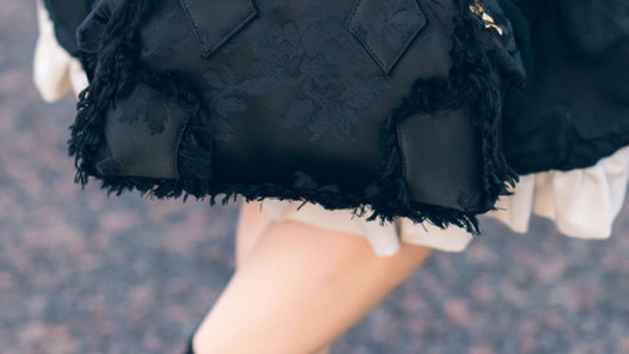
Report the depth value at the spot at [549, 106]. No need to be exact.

The camera is separated from the spot at [549, 106] by 49 inches.

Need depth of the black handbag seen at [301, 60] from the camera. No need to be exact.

The distance from the camera to the black handbag seen at [301, 60] comes out to 44 inches.

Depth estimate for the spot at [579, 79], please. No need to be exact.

The spot at [579, 79] lies at roughly 49 inches from the camera.

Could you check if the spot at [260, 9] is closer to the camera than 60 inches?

yes

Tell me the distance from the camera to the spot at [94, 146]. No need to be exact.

From the lens, the spot at [94, 146] is about 45 inches away.

